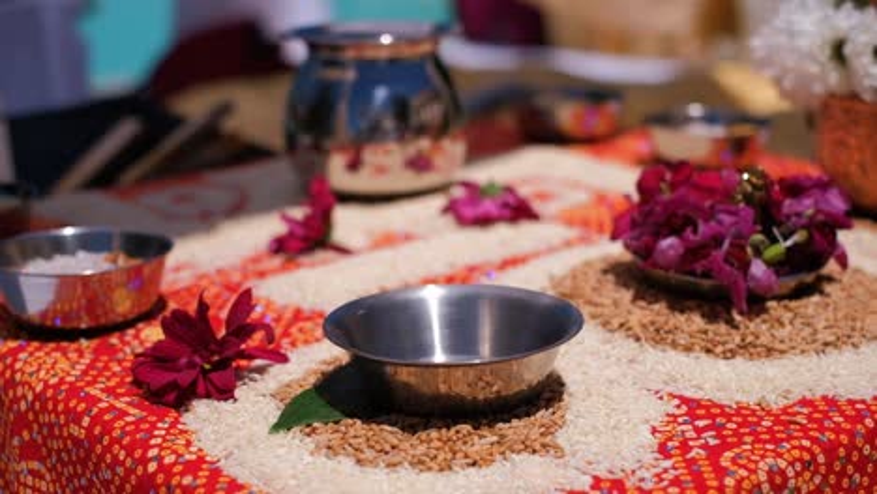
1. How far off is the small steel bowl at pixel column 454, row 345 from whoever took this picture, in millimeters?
707 mm
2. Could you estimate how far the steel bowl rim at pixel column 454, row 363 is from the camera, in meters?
0.636 m
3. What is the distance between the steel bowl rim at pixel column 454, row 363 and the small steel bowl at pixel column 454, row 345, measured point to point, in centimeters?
7.1 cm
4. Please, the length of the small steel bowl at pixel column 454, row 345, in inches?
3.9 in
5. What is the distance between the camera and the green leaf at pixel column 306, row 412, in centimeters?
66.6 cm
